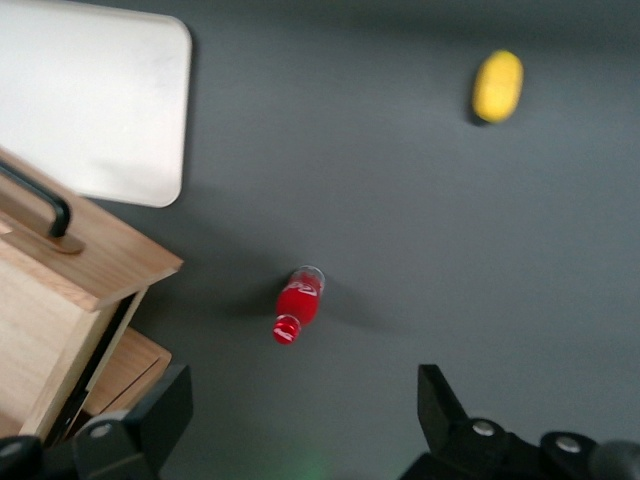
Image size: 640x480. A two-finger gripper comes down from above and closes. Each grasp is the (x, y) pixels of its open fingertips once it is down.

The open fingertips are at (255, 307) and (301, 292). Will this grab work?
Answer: No

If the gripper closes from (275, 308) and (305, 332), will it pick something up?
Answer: Yes

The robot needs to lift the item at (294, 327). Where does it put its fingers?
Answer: [[269, 314], [309, 329]]

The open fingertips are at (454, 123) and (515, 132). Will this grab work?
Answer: No

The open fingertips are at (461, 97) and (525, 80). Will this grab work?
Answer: Yes

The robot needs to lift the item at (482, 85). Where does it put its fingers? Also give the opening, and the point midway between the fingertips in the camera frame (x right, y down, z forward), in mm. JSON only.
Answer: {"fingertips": [[468, 85], [519, 92]], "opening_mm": 69, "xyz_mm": [233, -209, 525]}

